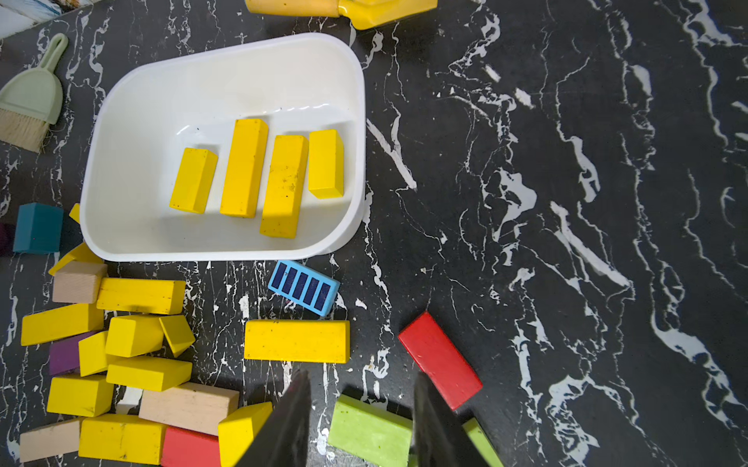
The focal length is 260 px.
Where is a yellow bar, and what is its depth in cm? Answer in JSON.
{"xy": [250, 130], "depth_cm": 25.5}
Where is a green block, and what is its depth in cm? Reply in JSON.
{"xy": [372, 433], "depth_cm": 19.4}
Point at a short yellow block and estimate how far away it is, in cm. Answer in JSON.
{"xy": [289, 339], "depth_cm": 21.8}
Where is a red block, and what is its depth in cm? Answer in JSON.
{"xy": [440, 360], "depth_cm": 19.2}
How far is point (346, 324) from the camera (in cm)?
21.3
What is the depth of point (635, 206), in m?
0.196
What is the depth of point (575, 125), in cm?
21.4
